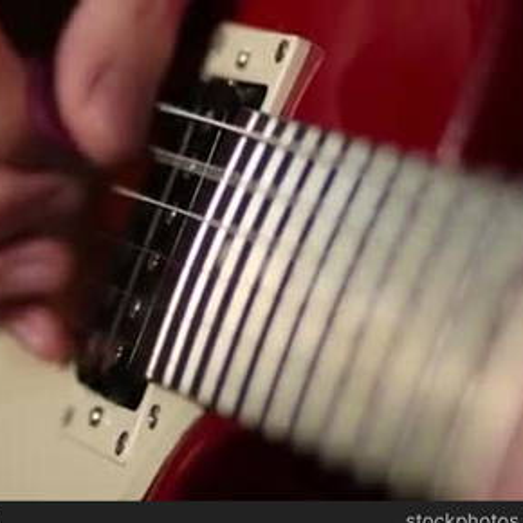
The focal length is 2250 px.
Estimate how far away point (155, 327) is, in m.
0.495
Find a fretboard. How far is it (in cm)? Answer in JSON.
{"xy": [345, 298], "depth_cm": 43.4}
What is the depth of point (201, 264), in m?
0.479
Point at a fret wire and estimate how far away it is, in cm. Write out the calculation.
Position in the image: (374, 296)
Edges: (327, 433), (399, 159)
Apparent size = √((399 - 327)² + (433 - 159)²) = 283 px
Actual size ≈ 5.5 cm
Depth = focal length · actual size / apparent size = 2250 · 5.5 / 283 = 43.7 cm
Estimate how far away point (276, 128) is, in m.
0.475
